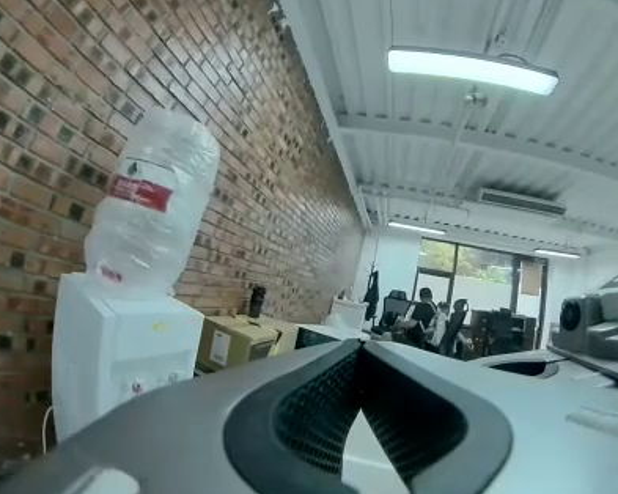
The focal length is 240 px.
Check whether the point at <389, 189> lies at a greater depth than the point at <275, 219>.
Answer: yep
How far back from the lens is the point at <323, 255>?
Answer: 9.3 ft
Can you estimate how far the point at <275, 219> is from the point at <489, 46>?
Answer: 6.4 ft
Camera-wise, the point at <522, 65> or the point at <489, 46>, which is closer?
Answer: the point at <522, 65>
